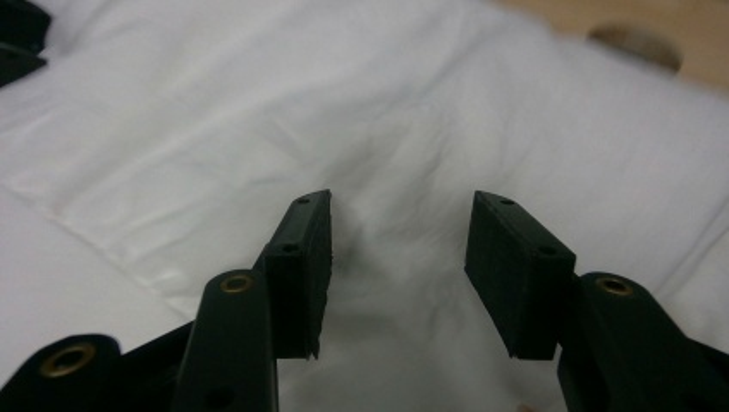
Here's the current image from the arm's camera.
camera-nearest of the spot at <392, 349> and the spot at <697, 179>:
The spot at <392, 349>
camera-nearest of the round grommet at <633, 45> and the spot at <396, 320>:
The spot at <396, 320>
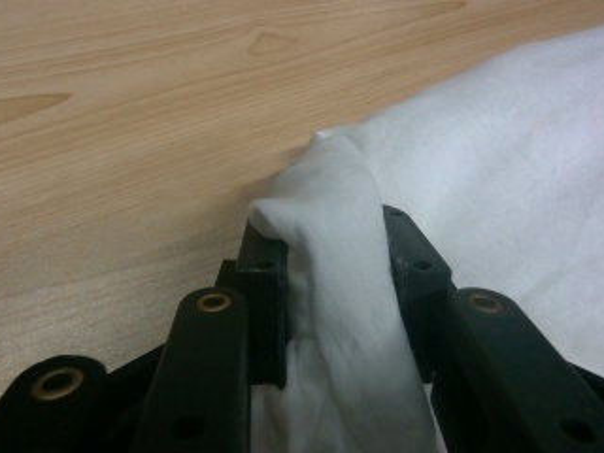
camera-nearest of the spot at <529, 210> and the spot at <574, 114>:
The spot at <529, 210>
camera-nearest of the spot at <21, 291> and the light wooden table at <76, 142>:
The spot at <21, 291>
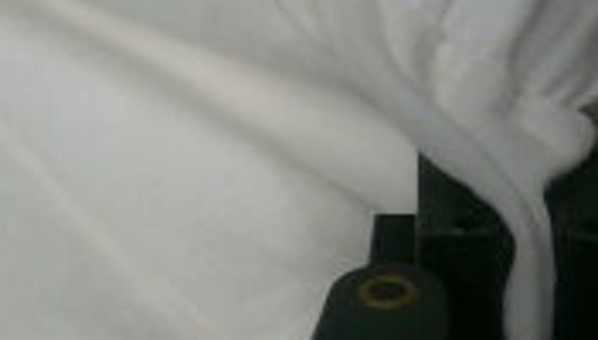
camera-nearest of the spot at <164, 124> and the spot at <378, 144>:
The spot at <378, 144>
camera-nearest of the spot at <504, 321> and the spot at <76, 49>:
The spot at <504, 321>
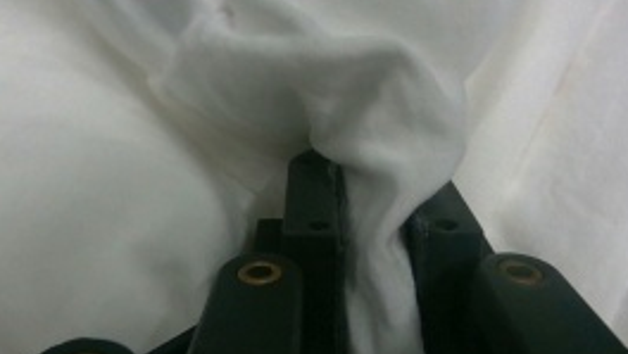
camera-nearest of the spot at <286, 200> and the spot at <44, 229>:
The spot at <286, 200>
